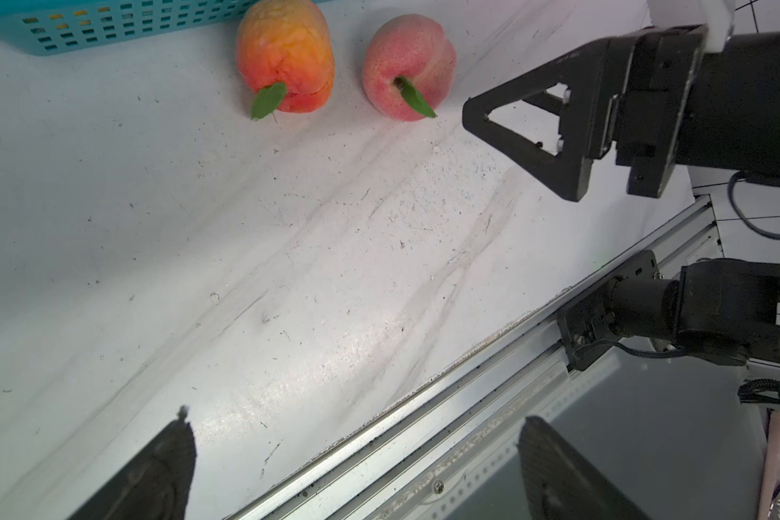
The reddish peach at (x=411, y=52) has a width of 6.8 cm.
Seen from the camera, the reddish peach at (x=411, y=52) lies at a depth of 25.5 cm.
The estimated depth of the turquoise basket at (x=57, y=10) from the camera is 14.3 cm.
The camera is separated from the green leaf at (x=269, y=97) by 24.3 cm.
